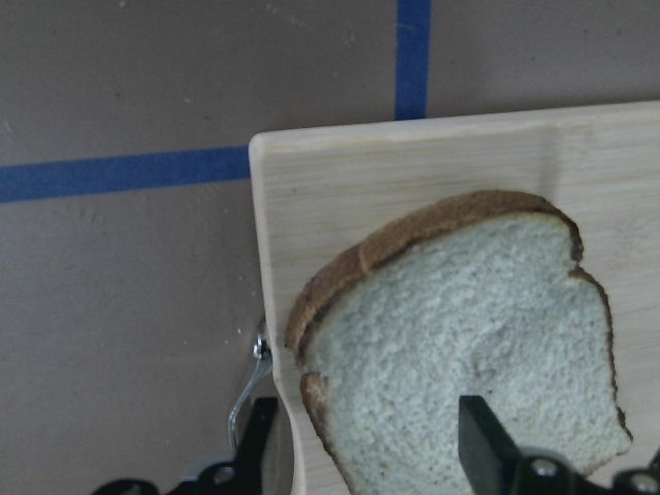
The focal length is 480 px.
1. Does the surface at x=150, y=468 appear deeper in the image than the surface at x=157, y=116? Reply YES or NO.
YES
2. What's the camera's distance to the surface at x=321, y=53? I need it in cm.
13
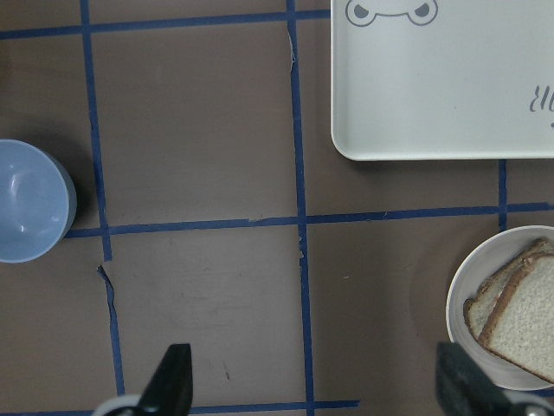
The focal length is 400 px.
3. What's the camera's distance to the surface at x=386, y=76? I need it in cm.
46
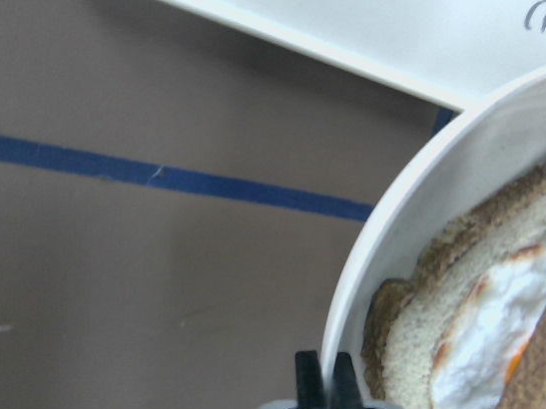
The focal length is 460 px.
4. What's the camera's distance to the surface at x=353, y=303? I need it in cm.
17
